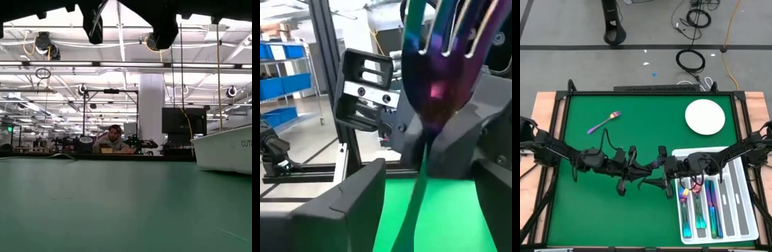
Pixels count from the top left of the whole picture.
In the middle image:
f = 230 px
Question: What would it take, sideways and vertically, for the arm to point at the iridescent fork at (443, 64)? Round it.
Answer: 0cm right, 5cm up

